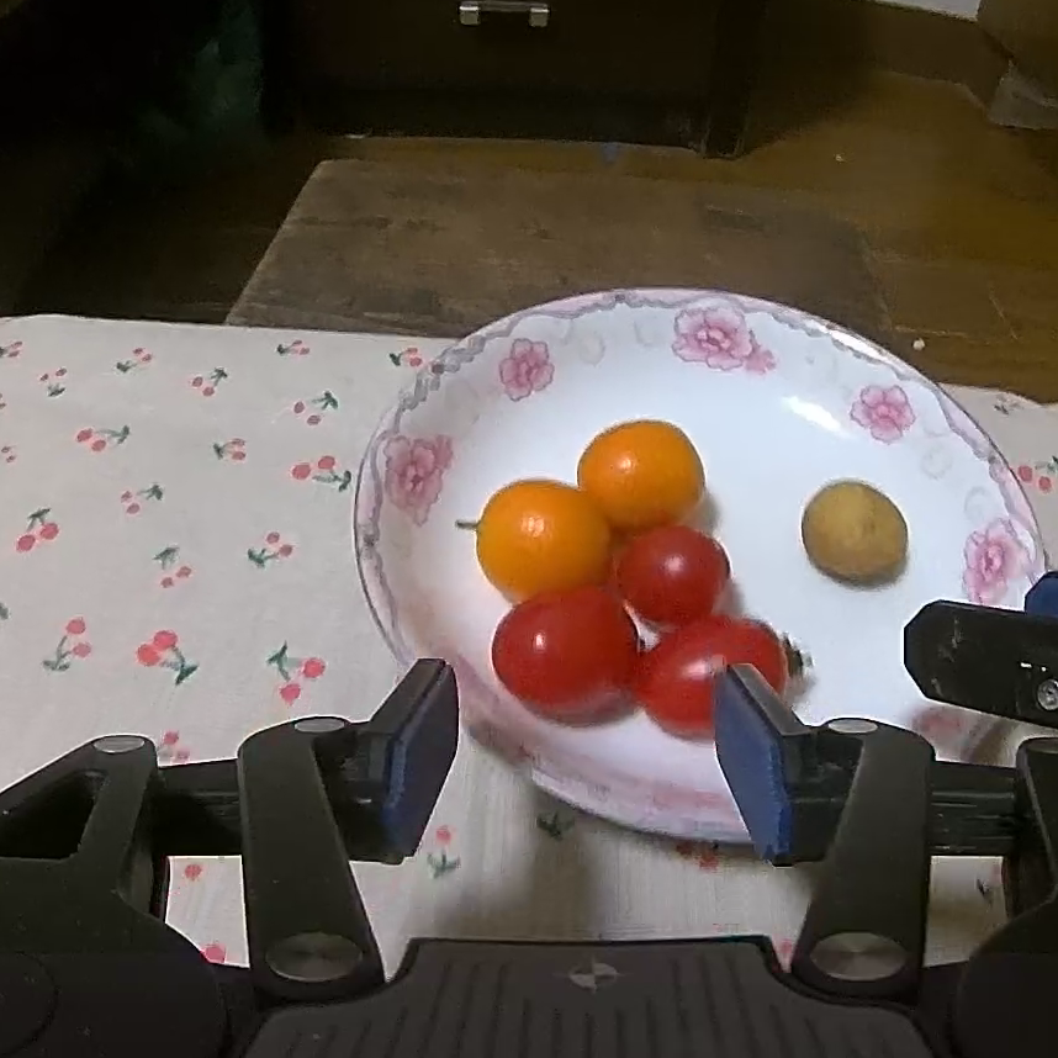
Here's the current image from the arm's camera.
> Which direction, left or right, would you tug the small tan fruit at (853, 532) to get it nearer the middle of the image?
Left
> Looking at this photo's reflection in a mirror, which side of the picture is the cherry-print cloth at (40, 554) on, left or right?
Right
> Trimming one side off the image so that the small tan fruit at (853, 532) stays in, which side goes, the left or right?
Left
